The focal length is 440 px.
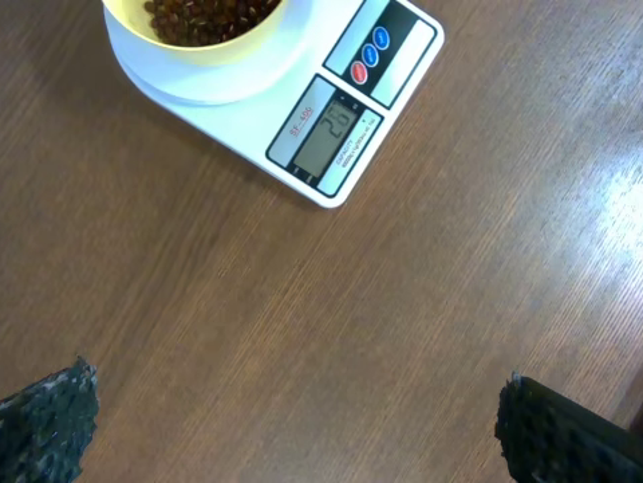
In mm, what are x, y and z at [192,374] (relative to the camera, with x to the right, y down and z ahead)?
(-90, 93, 300)

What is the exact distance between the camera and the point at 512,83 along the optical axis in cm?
31.8

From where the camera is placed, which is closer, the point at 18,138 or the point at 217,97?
the point at 217,97

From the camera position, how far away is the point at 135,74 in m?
0.29

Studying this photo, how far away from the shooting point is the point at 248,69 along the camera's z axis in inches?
11.00

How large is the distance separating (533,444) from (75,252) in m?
0.31

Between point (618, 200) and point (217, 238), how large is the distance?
28.4 cm

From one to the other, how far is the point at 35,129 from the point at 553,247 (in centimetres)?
38.6

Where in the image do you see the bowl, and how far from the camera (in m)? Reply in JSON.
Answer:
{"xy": [225, 48], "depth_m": 0.237}

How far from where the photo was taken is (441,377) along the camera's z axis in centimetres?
30.1

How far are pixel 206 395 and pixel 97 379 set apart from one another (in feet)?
0.26

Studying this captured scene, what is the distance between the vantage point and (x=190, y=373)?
300 millimetres

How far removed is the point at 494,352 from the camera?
30.3cm

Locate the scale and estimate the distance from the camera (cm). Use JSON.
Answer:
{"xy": [397, 54], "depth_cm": 30.1}

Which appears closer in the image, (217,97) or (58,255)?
(217,97)

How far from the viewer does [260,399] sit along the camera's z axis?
0.981 feet

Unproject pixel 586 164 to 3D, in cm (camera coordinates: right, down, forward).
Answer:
(18.8, -5.5, 31.4)

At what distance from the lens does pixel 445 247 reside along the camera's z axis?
0.31 metres

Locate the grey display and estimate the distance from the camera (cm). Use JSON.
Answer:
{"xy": [328, 132], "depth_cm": 29.6}

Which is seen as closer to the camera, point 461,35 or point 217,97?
point 217,97
